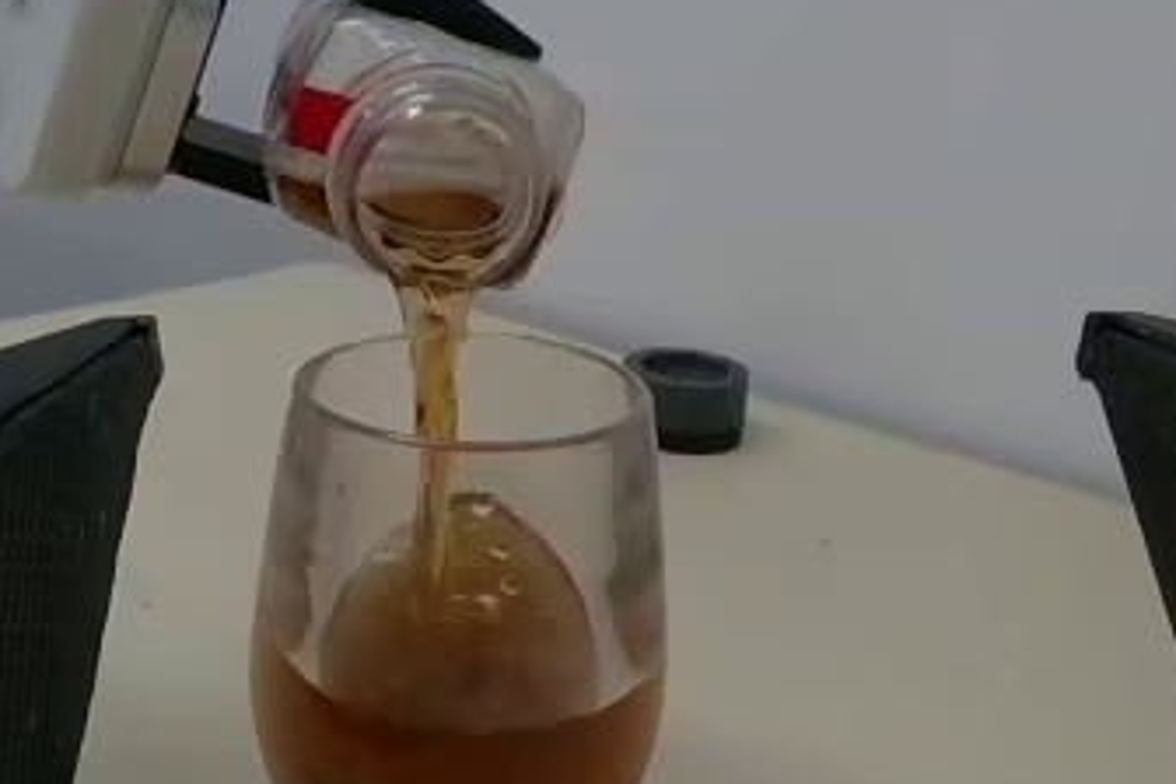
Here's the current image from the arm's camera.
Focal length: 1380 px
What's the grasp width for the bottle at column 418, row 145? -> 0.056 m.
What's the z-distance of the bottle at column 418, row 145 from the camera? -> 0.232 m.
